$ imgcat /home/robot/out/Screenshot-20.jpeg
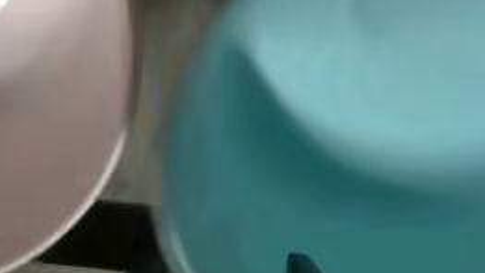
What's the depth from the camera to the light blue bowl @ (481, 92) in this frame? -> roughly 140 mm
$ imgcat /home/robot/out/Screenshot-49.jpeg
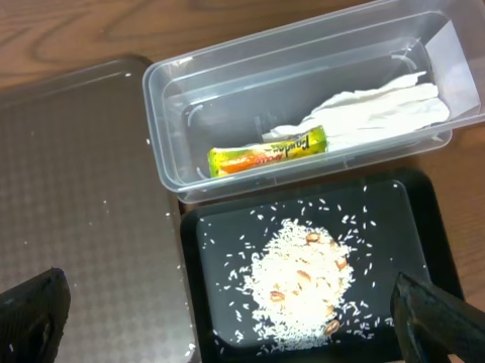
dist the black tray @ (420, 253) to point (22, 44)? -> roughly 585 mm
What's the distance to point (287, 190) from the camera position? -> roughly 387 mm
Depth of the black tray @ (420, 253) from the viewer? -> roughly 368 mm
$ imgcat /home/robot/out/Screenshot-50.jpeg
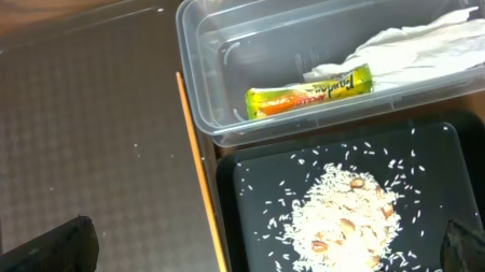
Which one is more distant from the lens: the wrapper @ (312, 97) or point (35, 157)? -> point (35, 157)
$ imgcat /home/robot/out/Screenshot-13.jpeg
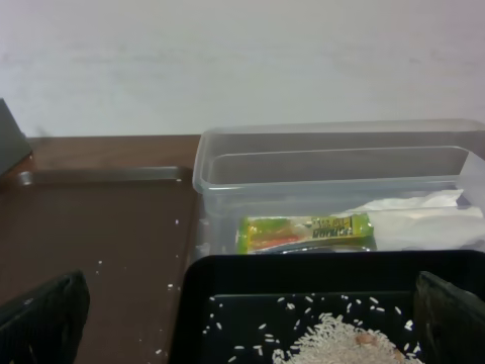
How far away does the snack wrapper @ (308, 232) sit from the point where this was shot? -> roughly 324 mm
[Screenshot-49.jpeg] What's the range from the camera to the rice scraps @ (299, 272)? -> roughly 374 mm
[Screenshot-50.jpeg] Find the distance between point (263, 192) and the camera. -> roughly 389 mm
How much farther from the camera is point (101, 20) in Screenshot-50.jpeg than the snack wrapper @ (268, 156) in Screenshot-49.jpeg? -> 81 mm
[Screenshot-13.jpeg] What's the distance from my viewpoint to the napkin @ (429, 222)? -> roughly 339 mm
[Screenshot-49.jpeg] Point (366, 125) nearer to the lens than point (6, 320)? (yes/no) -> no
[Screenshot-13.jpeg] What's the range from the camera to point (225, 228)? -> roughly 308 mm
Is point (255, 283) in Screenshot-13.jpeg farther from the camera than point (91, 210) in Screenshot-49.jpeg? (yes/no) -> no
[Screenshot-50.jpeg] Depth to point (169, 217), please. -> roughly 408 mm
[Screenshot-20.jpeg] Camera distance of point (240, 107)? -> roughly 139 mm
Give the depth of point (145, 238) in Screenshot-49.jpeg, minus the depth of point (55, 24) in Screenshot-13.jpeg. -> -134 mm
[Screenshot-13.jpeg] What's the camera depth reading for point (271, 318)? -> roughly 275 mm
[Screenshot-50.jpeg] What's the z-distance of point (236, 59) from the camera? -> roughly 410 mm
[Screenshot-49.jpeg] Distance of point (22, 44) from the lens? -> roughly 448 mm
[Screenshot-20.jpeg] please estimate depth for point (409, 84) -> roughly 139 mm
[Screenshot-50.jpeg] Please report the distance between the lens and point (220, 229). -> roughly 391 mm
